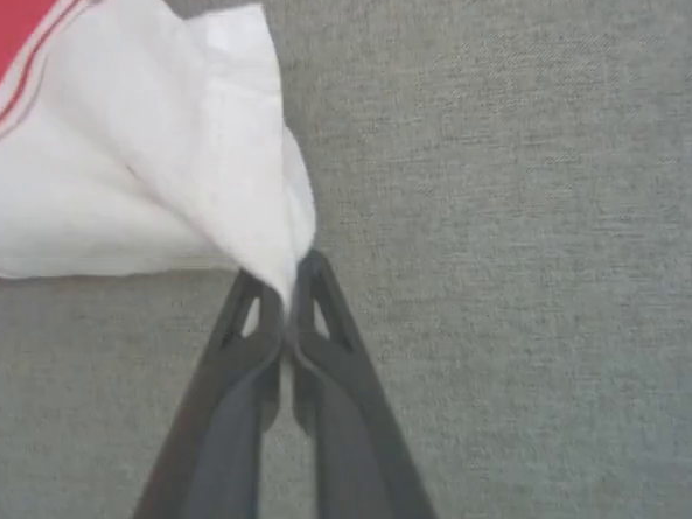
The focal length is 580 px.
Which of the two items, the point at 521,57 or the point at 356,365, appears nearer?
the point at 356,365

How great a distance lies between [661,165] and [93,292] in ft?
0.562

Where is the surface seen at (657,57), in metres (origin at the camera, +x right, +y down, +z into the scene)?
(0.087, -0.057, 0.168)

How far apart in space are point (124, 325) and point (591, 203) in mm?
142

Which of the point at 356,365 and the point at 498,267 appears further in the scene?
the point at 498,267

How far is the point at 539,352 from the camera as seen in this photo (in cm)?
16.2

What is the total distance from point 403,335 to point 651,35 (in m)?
0.110

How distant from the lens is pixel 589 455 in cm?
15.8

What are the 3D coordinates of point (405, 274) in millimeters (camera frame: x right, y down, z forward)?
(17, 4, 169)

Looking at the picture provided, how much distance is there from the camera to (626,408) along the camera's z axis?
0.158 metres

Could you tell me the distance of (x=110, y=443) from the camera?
179 millimetres

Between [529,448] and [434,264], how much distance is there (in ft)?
0.172

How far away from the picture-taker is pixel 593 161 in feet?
0.547

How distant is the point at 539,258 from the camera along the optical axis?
16.4 centimetres

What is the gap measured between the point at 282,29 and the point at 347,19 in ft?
0.069

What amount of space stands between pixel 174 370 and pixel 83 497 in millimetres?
52

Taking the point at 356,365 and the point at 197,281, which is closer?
the point at 356,365

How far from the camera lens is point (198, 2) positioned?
0.624 feet

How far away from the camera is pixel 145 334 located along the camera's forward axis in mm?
179

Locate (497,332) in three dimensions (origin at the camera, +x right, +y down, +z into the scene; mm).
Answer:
(40, 19, 164)

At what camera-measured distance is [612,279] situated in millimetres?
162
